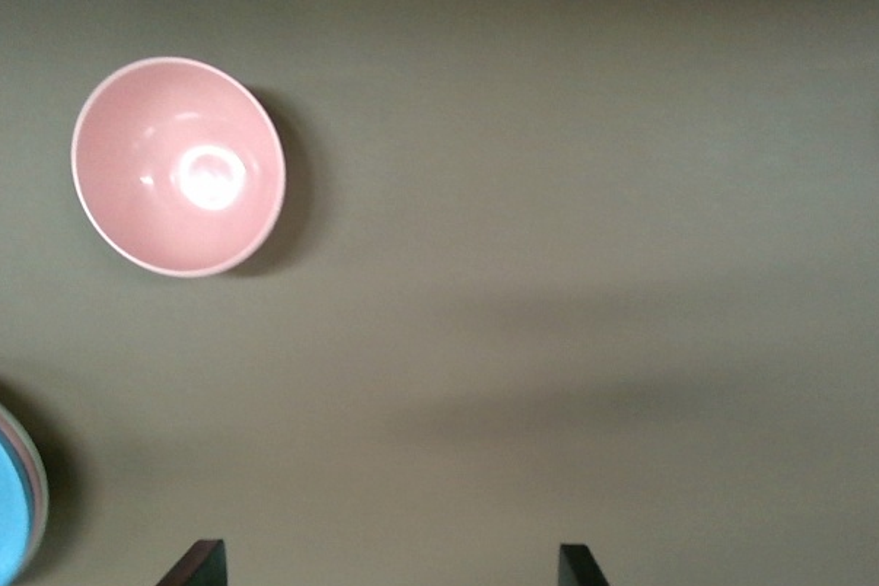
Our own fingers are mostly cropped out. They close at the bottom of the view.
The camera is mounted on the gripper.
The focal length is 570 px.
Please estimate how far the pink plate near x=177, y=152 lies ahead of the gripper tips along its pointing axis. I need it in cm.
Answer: about 25.8 cm
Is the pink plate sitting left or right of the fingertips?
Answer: left
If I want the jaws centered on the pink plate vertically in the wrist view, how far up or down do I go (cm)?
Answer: up 17.3 cm
